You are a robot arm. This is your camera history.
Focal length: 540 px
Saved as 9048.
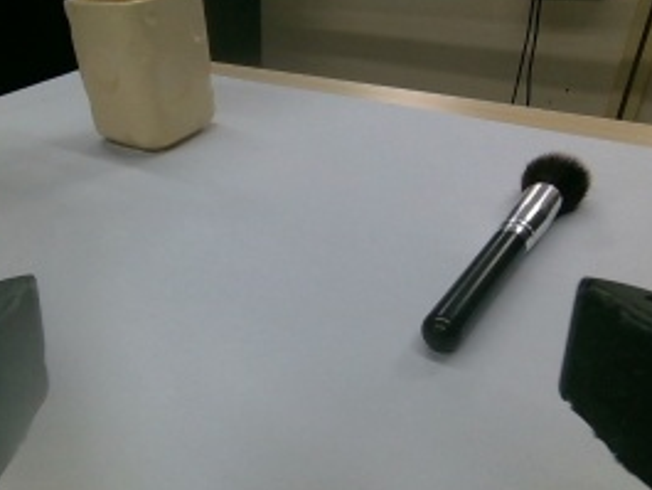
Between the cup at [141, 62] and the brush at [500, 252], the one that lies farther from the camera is the cup.
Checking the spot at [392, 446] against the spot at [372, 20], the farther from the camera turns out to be the spot at [372, 20].
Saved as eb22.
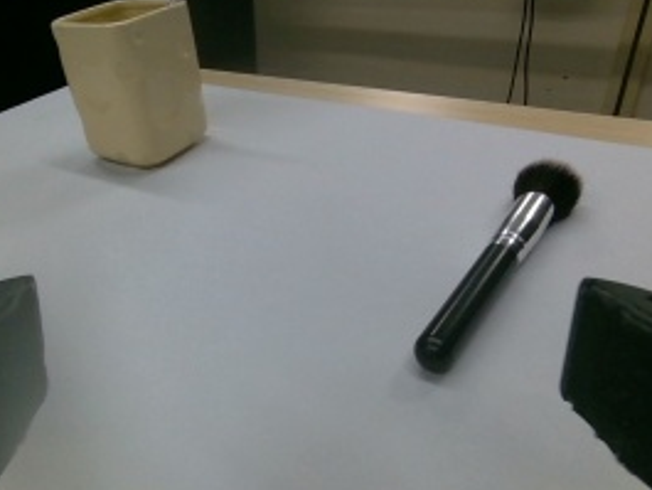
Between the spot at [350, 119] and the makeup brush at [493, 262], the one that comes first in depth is the makeup brush at [493, 262].
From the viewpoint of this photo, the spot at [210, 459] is 19.3 cm away.
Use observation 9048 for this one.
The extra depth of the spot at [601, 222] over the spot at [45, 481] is 13.7 cm.
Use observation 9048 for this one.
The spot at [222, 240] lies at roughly 29.9 cm from the camera.
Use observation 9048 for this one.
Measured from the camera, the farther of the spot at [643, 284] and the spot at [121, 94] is the spot at [121, 94].
